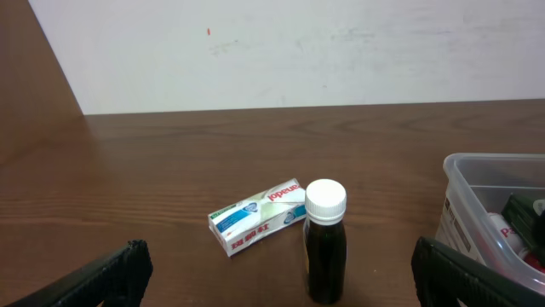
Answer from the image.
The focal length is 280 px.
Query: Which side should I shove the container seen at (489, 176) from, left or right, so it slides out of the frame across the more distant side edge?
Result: right
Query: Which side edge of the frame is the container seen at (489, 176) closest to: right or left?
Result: right
